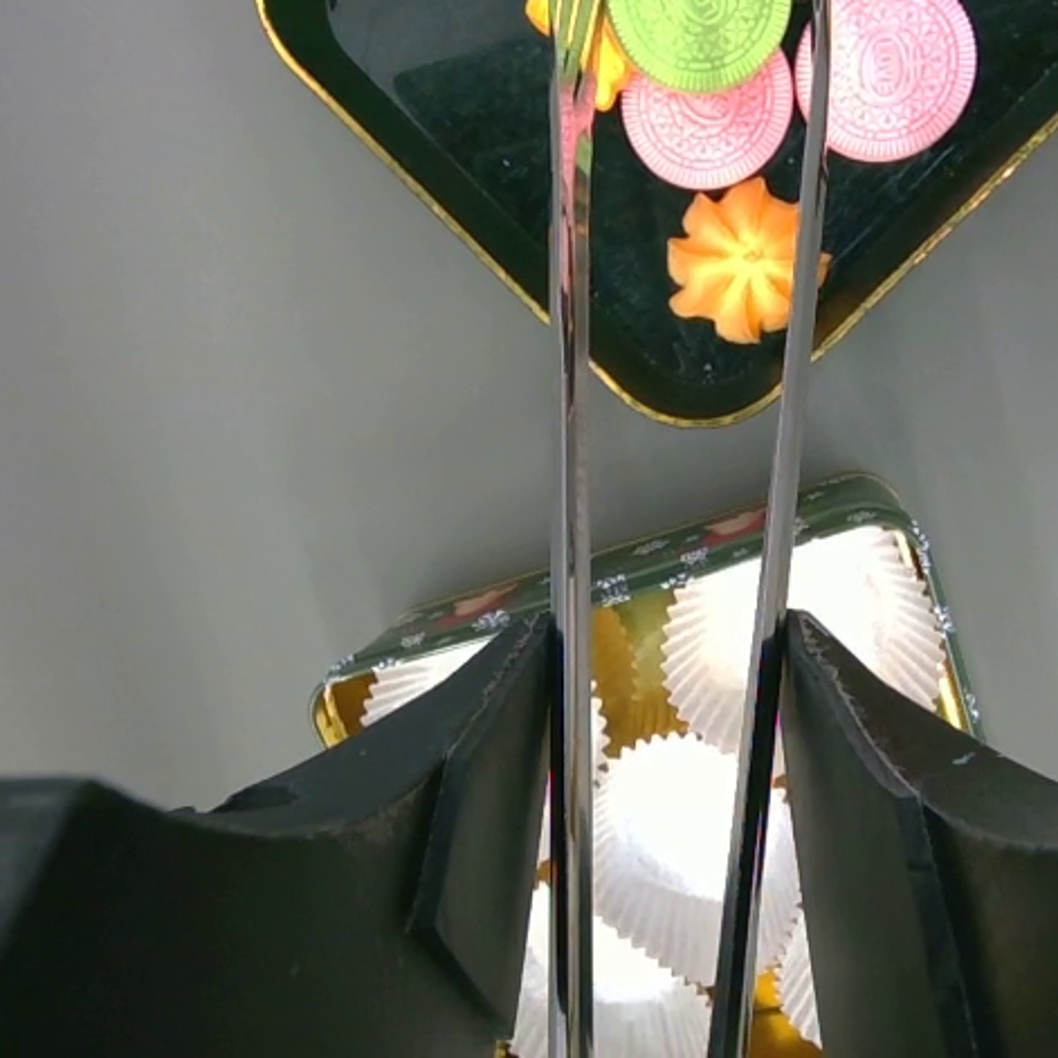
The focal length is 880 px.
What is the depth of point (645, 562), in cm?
23.6
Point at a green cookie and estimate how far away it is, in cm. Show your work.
Pixel: (704, 25)
Endpoints: (618, 37), (782, 37)
Size in pixels = 782 - 618 = 164 px
True size ≈ 3.9 cm
Distance = focal length * true size / size in pixels = 880 * 3.9 / 164 = 20.9 cm
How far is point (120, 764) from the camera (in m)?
0.317
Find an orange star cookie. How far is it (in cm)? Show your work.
Pixel: (740, 254)
Endpoints: (723, 341), (737, 184)
Size in pixels = sqrt((737 - 723)^2 + (341 - 184)^2) = 158 px
True size ≈ 4.1 cm
Distance = focal length * true size / size in pixels = 880 * 4.1 / 158 = 22.8 cm
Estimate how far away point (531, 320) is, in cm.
25.8
